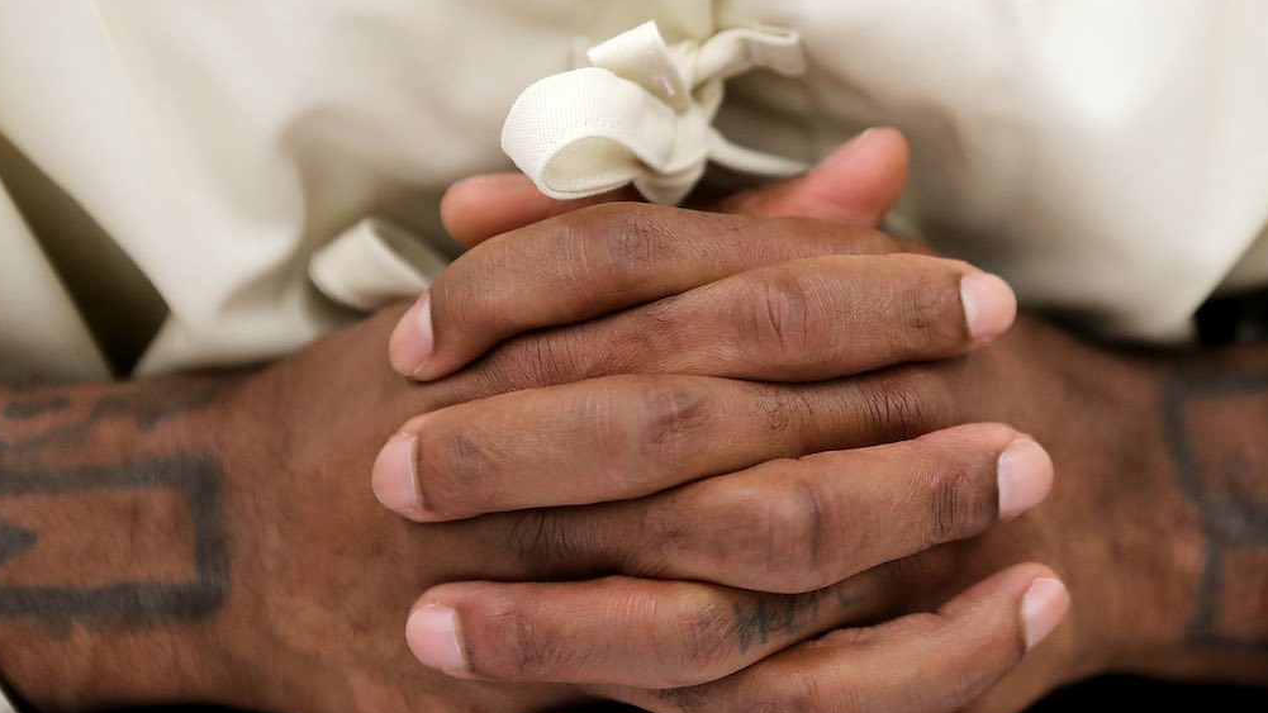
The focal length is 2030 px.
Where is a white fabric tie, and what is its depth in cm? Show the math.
Position in the image: (592, 145)
Opposite edges: (314, 284), (799, 39)
Apparent size = √((799 − 314)² + (284 − 39)²) = 543 px
Actual size ≈ 10.7 cm
Distance = focal length × actual size / apparent size = 2030 × 10.7 / 543 = 40.0 cm
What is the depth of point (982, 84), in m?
0.40
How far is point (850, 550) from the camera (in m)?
0.37
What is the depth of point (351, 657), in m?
0.40
